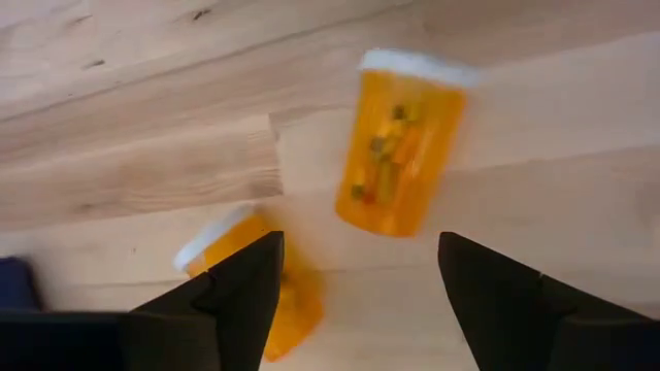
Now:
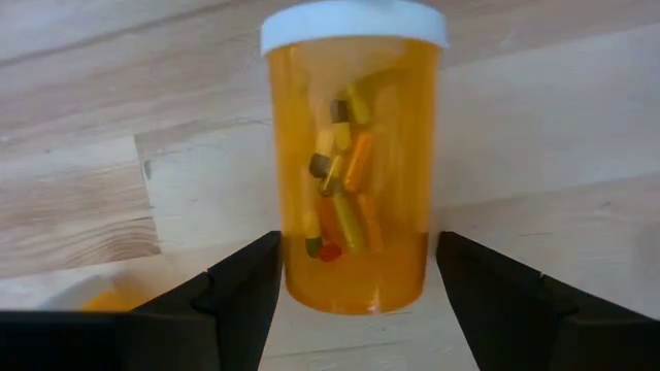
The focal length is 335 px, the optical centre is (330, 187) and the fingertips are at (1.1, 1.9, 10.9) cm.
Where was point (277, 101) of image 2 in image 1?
[362, 102]
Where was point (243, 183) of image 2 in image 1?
[341, 148]
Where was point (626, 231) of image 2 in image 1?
[626, 189]
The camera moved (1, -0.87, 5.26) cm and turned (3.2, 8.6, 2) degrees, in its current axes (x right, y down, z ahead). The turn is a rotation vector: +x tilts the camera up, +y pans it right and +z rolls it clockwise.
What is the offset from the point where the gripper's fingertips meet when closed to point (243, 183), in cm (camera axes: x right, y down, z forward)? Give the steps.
Match in image 1: (341, 148)
Lens distortion: small
With the camera's turn undone = (341, 148) rotated by (-3.2, -8.6, -2) degrees = (290, 167)
Parallax in x = 290 - 243 = 47 px
Pixels from centre = 290 - 330 = -40 px
Depth = (focal length * move right - pixels from centre * move ahead) / parallax = (335 * 1 - (-40) * 5.26) / 47 = (335 - (-210.4)) / 47 = 545.4 / 47 = 11.6 cm
Right of the camera = (x - centre x) * depth / focal length = (243 - 330) * 11.6 / 335 = -3.0 cm
Down from the camera = (y - centre y) * depth / focal length = (183 - 187) * 11.6 / 335 = -0.1 cm
From the fingertips = (right, down, depth) - fingertips = (-3.0, -0.1, 11.6) - (1.1, 1.9, 10.9) = (-4.1, -2.0, 0.7) cm
Is that point where the fingertips would close? maybe
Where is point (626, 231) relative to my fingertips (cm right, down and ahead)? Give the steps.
Match in image 1: (626, 189)
Lens distortion: small
With the camera's turn undone = (626, 189) rotated by (-3.2, -8.6, -2) degrees = (547, 198)
Parallax in x = 547 - 626 = -79 px
Pixels from centre = 547 - 330 = 217 px
Depth = (focal length * move right - pixels from centre * move ahead) / parallax = (335 * 1 - 217 * 5.26) / (-79) = (335 - 1141.42) / (-79) = -806.42 / (-79) = 10.2 cm
Right of the camera = (x - centre x) * depth / focal length = (626 - 330) * 10.2 / 335 = 9.0 cm
Down from the camera = (y - centre y) * depth / focal length = (231 - 187) * 10.2 / 335 = 1.3 cm
From the fingertips = (right, down, depth) - fingertips = (9.0, 1.3, 10.2) - (1.1, 1.9, 10.9) = (7.9, -0.6, -0.7) cm
Is that point where the fingertips would close? no
